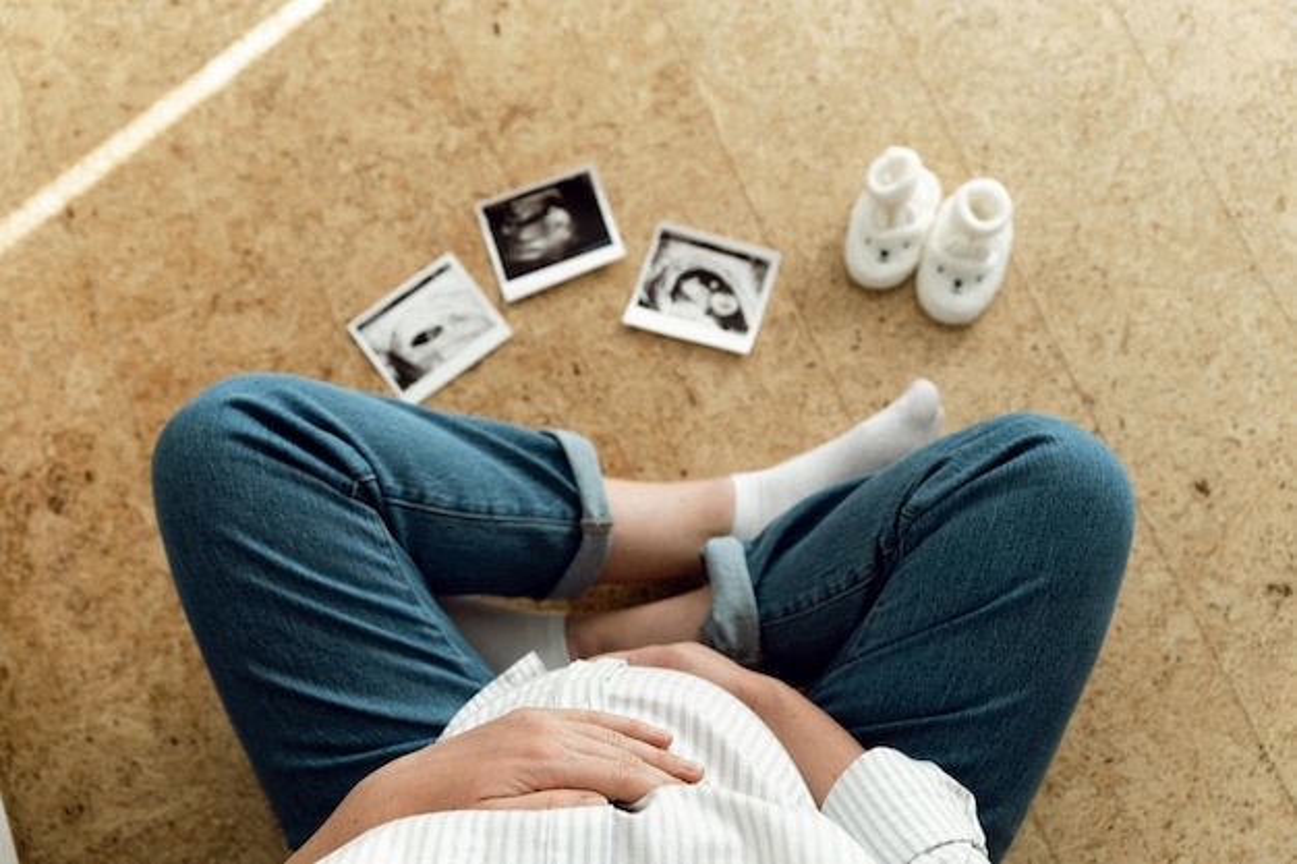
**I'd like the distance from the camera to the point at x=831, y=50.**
1.426 meters.

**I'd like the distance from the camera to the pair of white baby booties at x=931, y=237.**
1.351 meters.

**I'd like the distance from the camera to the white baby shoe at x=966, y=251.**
1.320 meters.

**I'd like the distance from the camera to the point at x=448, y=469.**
1.142 meters.

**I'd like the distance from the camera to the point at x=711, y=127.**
1.418 meters.

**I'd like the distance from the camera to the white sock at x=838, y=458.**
1.302 meters.

